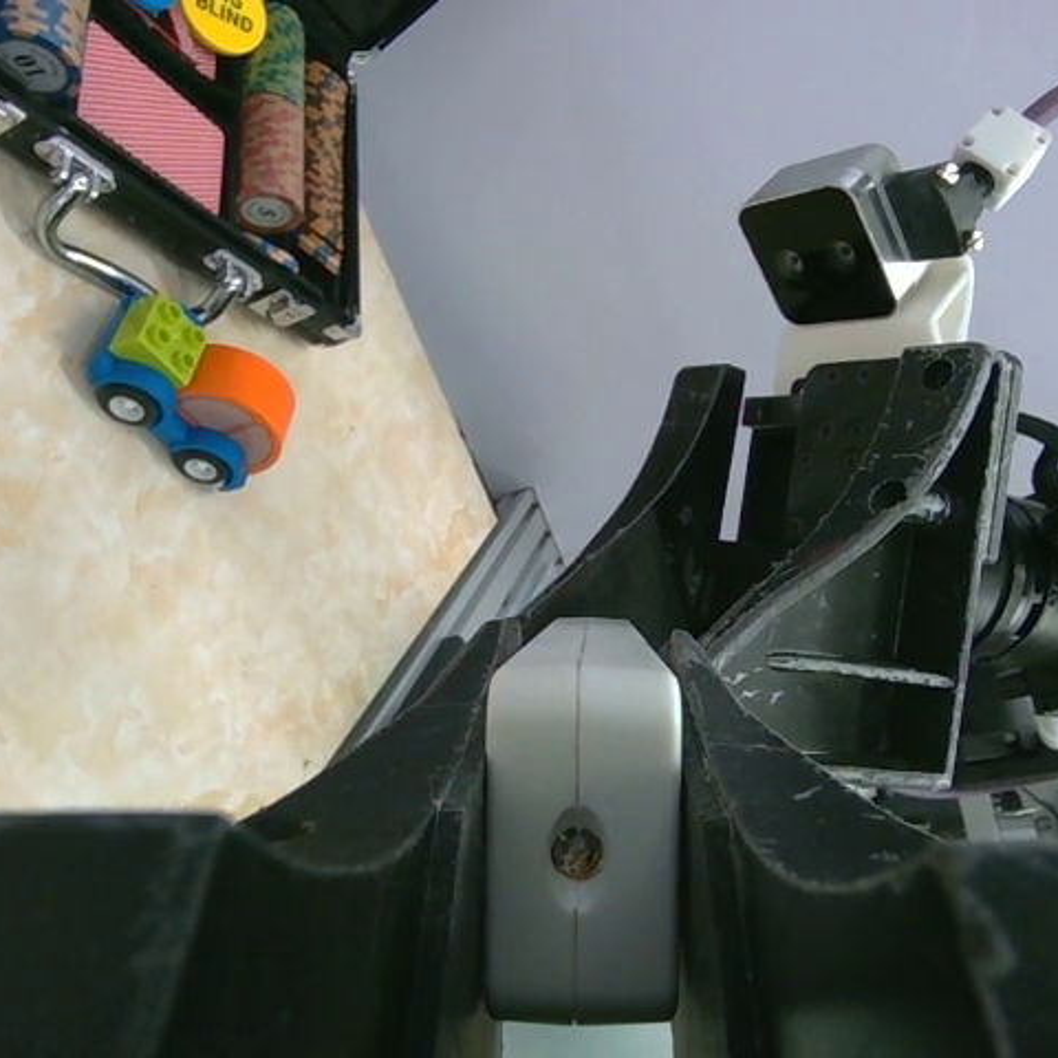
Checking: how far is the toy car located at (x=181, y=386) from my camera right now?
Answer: 443 mm
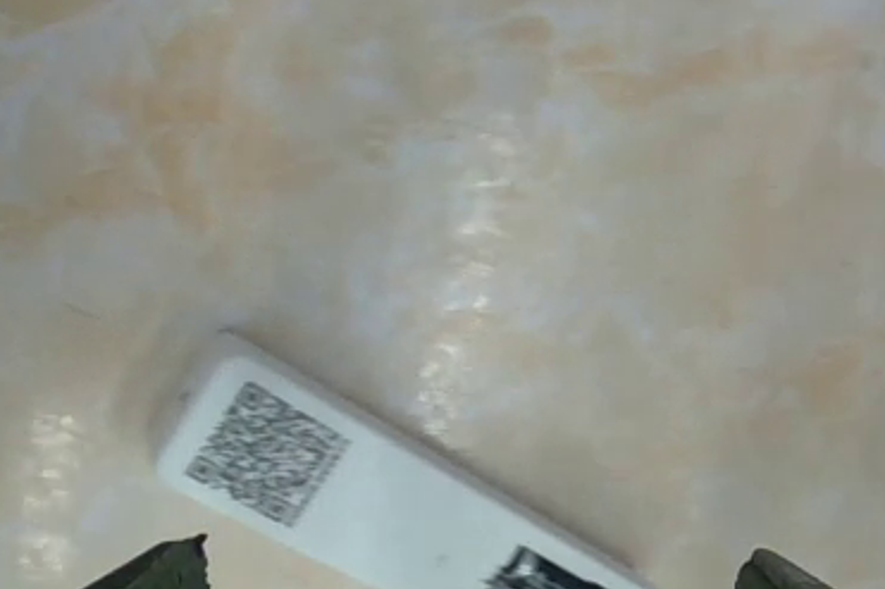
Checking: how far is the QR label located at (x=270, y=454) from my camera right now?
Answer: 232 mm
